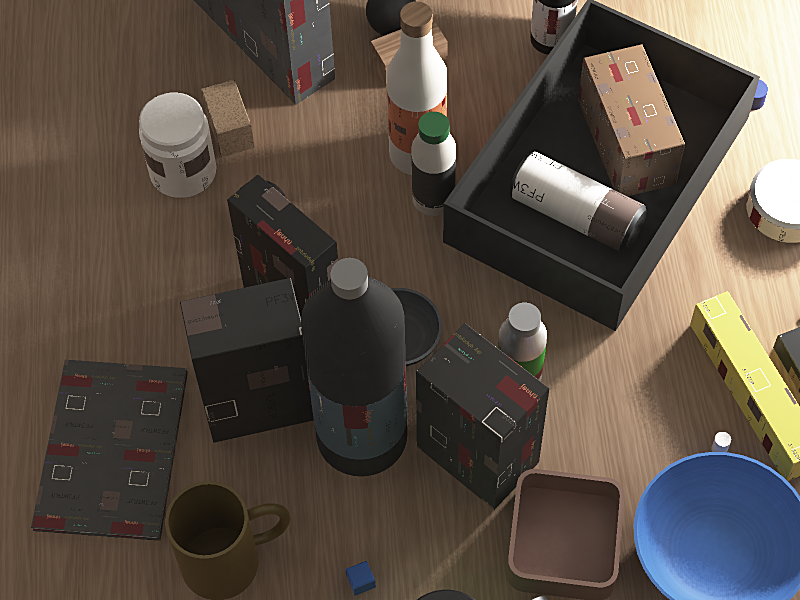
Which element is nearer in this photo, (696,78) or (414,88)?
(414,88)

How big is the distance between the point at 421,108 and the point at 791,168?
1.274 ft

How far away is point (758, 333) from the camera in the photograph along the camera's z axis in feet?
5.61

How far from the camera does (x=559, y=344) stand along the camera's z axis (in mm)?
1708

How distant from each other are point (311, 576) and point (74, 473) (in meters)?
0.25

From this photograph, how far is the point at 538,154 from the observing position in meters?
1.76

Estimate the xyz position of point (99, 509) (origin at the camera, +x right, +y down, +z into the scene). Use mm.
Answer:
(-283, 197, 1619)

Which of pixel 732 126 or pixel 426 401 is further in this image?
pixel 732 126

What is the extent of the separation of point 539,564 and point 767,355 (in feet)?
0.98

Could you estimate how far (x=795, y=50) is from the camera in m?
1.88

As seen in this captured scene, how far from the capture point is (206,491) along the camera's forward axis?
60.52 inches

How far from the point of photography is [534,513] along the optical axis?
1.62m

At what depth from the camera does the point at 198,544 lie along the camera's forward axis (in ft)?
5.27

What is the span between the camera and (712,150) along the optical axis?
172.7 centimetres

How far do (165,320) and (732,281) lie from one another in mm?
573

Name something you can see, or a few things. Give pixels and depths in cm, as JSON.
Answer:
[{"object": "book", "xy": [110, 450], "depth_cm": 164.8}, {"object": "can", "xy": [578, 201], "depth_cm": 172.7}]

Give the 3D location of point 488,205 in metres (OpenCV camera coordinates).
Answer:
(0.092, -0.098, 1.784)

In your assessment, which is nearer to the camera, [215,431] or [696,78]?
[215,431]
